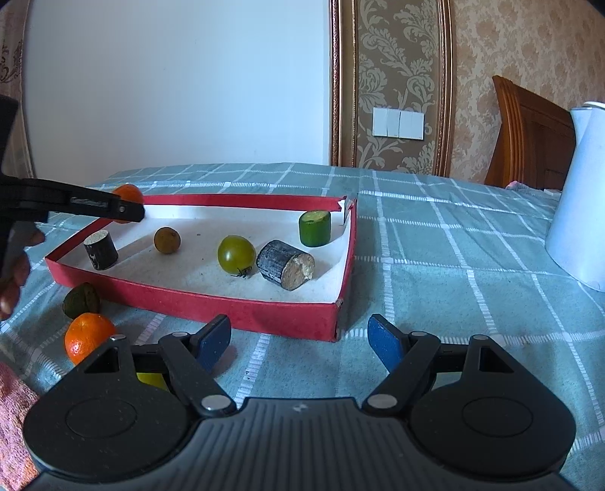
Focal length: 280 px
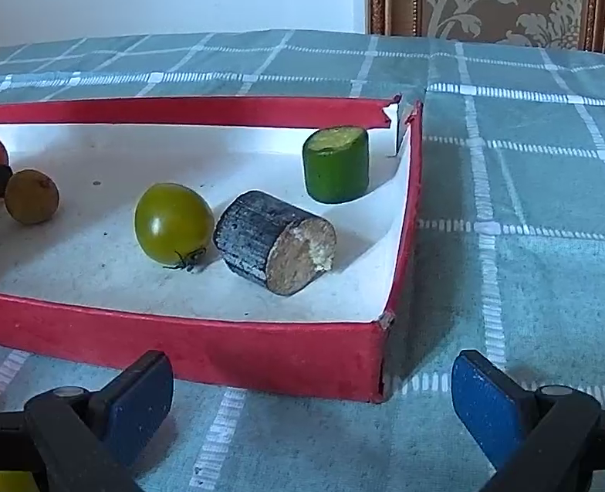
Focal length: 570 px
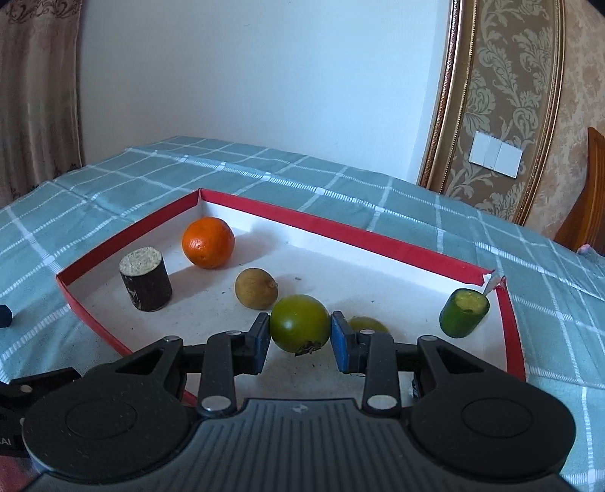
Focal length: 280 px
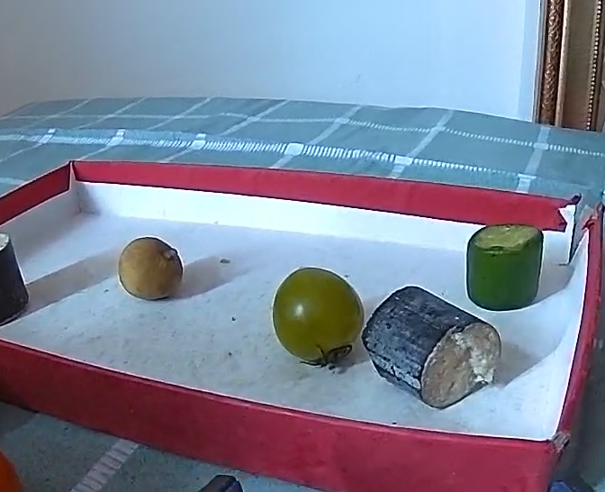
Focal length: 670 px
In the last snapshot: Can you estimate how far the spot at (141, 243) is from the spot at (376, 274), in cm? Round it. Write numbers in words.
eleven centimetres

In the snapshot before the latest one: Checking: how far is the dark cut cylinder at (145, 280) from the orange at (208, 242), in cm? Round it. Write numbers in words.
six centimetres

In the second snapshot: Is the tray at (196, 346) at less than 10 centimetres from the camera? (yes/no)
no

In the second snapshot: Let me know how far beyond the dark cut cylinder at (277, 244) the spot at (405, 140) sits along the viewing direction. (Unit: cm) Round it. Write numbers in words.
ten centimetres

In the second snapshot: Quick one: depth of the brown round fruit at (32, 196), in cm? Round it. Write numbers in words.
twenty-seven centimetres

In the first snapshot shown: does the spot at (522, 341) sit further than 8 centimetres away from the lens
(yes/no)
yes

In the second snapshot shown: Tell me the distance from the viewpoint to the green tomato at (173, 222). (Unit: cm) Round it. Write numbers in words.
twenty-four centimetres

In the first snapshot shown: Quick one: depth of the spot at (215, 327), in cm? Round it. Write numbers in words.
eleven centimetres

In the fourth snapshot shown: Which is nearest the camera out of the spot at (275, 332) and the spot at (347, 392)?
the spot at (347, 392)

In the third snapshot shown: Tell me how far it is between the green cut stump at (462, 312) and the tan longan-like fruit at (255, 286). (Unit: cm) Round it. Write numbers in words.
fifteen centimetres

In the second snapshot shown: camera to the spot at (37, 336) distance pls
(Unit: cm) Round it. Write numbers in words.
nineteen centimetres

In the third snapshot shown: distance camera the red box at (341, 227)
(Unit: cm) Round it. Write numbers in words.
twenty-six centimetres

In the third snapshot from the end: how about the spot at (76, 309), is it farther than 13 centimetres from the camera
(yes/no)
yes

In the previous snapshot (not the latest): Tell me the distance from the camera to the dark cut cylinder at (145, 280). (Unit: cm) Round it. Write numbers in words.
seventeen centimetres

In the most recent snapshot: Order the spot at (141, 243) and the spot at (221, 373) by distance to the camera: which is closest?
the spot at (221, 373)

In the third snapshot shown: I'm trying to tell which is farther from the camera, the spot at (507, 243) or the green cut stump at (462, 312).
the spot at (507, 243)

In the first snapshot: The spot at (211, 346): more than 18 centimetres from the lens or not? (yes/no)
no

